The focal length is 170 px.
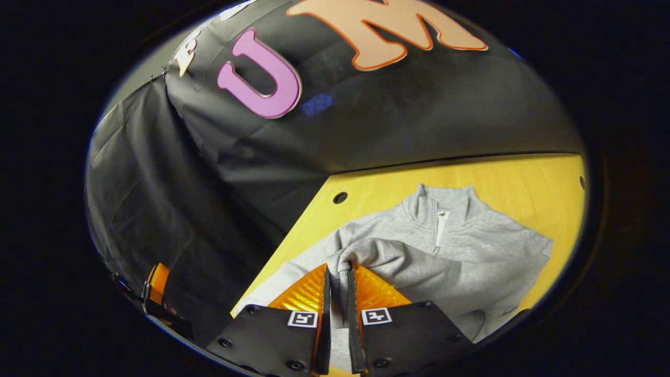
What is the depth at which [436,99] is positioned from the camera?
0.266 m

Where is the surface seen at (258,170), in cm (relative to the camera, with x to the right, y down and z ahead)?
(-32.0, -10.5, 64.3)

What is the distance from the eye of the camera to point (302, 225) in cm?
57.4

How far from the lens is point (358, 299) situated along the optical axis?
0.263ft

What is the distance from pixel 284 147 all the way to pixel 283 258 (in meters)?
0.425

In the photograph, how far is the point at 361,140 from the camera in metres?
0.450

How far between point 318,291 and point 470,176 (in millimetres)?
438

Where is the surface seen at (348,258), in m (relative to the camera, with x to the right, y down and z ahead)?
(0.011, 0.064, 0.134)

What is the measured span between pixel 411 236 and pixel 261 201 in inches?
26.53

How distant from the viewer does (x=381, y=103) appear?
33.5 centimetres

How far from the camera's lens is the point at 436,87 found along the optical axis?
24.2 centimetres

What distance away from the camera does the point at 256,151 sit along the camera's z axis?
0.583 meters

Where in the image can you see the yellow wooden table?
(503,173)

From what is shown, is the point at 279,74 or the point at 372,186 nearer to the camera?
the point at 279,74

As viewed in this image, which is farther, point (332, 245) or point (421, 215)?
point (332, 245)

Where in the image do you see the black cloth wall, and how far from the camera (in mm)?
[220,173], 660 mm

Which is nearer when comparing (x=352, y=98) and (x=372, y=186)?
(x=352, y=98)

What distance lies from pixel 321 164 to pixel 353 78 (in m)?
0.356

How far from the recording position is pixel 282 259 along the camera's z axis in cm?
47.9
